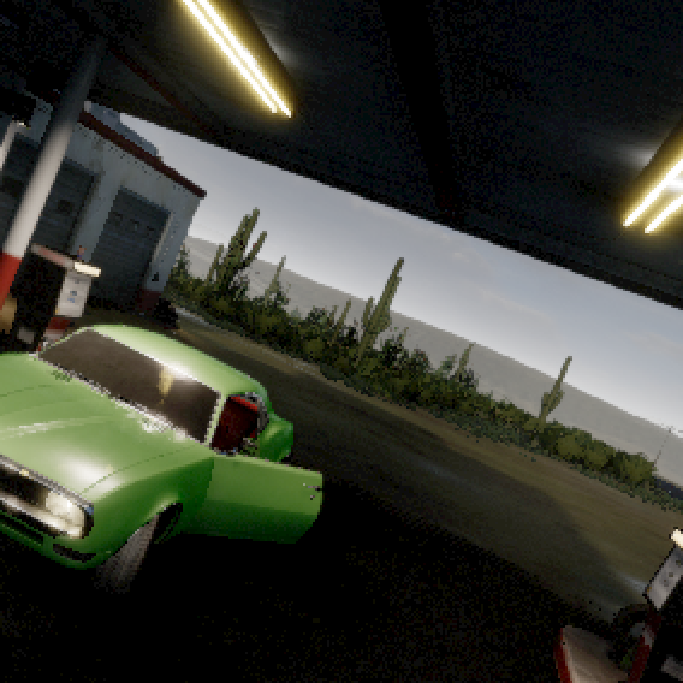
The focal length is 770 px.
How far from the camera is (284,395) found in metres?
20.3

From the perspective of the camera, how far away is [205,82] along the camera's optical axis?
9028 millimetres

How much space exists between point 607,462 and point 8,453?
4606cm

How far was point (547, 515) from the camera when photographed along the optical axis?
19.5 metres

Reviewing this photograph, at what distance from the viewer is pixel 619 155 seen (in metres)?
6.45

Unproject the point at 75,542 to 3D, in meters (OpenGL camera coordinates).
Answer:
(-1.56, -1.17, -4.31)

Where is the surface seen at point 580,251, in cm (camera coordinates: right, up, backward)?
(286, 118, -1054)

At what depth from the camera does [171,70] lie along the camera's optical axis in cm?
904

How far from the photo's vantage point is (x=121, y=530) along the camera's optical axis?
4559mm

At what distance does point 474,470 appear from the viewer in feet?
74.2

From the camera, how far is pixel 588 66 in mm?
4985

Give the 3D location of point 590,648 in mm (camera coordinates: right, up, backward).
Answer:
(2376, -3083, -8724)

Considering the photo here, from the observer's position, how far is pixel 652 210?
721cm

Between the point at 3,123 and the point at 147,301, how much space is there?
1079 cm
